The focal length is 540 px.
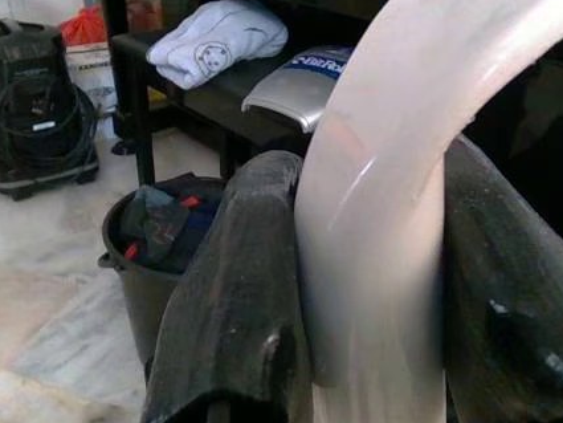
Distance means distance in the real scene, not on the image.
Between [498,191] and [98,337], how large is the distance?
3.305 feet

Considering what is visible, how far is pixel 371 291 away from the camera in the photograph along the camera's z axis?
0.07 m

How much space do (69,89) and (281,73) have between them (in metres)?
0.69

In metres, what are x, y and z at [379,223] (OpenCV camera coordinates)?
(0.011, 0.001, 0.061)

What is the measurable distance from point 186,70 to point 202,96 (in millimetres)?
73

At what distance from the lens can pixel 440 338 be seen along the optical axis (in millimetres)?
70

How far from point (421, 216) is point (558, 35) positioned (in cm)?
2.6

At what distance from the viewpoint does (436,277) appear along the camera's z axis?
0.07m

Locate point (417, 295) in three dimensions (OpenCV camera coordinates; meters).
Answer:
(0.017, 0.010, 0.066)

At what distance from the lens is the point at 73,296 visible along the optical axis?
1063 mm

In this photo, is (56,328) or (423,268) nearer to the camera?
(423,268)

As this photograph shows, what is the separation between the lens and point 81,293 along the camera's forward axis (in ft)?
3.50

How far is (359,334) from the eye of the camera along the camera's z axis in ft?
0.23

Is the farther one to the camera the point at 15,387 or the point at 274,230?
the point at 15,387

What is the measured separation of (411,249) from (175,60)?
88.0 cm

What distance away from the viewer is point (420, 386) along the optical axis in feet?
0.24

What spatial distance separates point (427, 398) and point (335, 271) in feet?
0.08

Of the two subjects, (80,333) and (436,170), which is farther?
(80,333)

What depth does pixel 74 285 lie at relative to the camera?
108.6cm

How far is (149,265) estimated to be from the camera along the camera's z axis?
798mm

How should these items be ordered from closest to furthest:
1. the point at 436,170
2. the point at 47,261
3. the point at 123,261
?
the point at 436,170 < the point at 123,261 < the point at 47,261

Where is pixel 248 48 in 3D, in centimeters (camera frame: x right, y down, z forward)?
(-5.6, -28.6, 91.9)

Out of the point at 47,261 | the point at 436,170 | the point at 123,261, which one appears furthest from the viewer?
the point at 47,261
